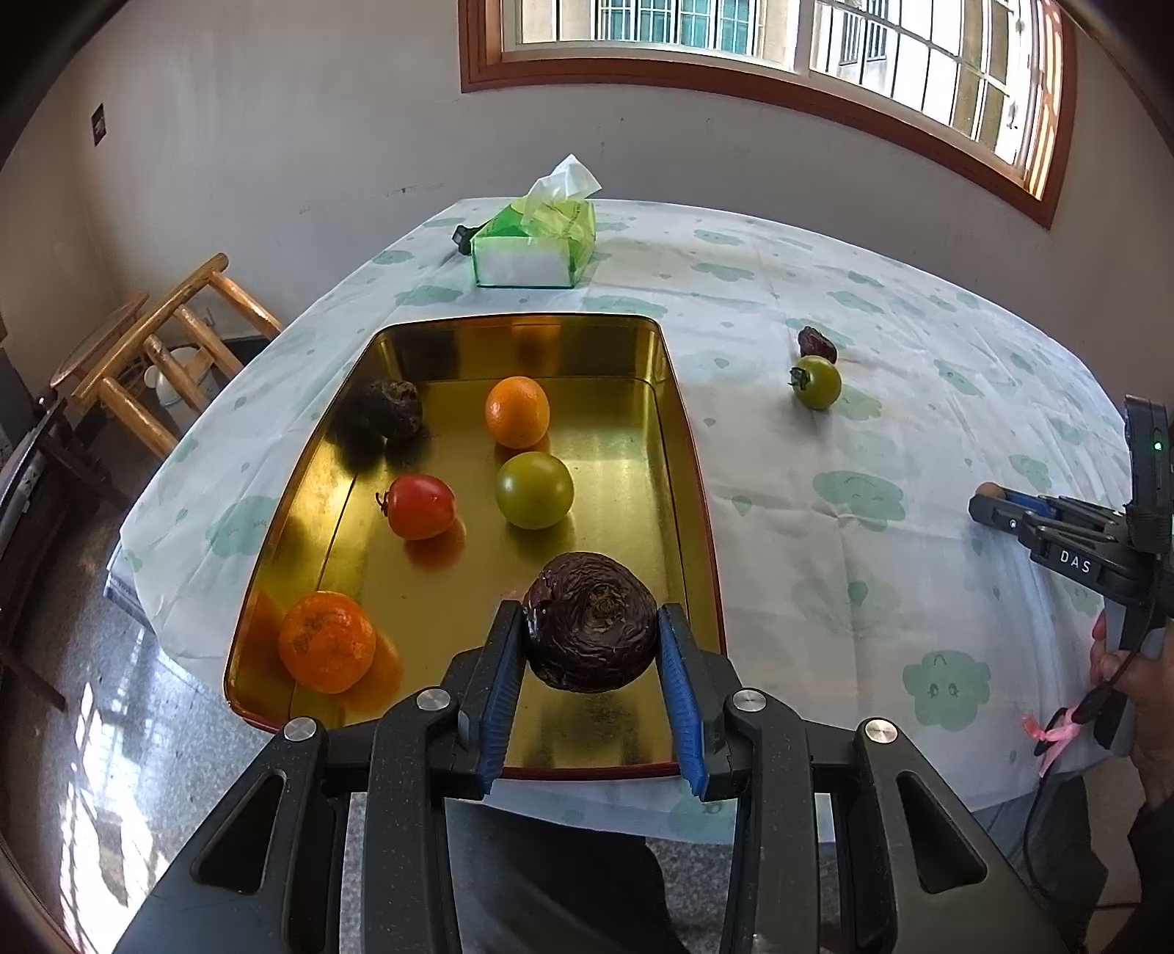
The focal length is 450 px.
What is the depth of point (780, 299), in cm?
38.6
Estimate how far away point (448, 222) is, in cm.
53.3
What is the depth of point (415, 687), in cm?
16.5
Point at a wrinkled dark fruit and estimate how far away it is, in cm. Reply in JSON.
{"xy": [591, 623], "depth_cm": 10.7}
